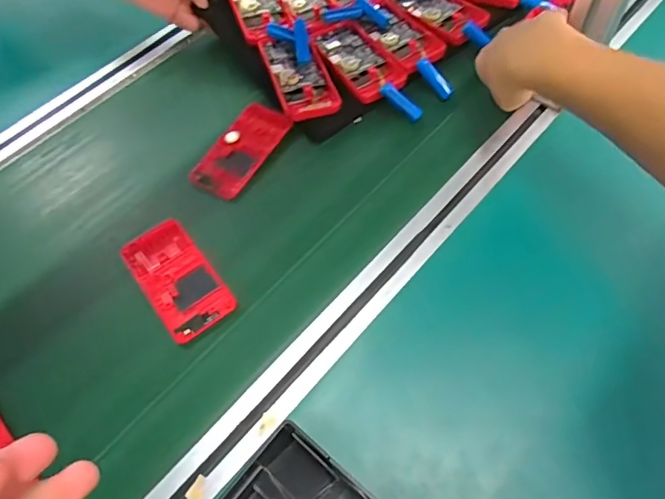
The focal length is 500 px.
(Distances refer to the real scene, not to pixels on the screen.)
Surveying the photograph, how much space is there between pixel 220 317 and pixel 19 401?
0.212 metres

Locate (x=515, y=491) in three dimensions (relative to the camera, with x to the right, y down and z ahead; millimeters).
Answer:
(134, 178, 364)

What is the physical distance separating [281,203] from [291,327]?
0.129 metres

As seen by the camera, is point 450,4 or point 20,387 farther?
point 450,4

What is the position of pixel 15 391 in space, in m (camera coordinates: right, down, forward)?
(-0.302, 0.135, 0.473)

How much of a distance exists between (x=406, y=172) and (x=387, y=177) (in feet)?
0.065

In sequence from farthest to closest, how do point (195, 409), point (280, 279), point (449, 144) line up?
point (449, 144)
point (280, 279)
point (195, 409)

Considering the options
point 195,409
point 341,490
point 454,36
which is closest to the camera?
point 341,490

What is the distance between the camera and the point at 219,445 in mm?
386

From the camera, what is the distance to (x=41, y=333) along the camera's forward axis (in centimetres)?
50.1

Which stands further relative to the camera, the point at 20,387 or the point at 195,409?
the point at 20,387

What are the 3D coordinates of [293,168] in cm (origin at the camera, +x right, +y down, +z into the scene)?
(-4.1, -8.5, 52.1)

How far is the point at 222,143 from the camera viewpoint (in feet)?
1.785

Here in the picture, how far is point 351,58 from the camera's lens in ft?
1.884

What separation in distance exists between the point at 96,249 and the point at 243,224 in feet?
0.549

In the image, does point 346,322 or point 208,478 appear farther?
point 346,322

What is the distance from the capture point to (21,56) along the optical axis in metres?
0.799

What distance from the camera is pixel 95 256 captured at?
20.63 inches

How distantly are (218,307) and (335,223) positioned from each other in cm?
13.7

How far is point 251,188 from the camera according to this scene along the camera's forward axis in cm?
51.5

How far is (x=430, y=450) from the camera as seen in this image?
1.251ft

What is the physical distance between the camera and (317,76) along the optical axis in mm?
562

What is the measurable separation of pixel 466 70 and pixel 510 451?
0.411 meters
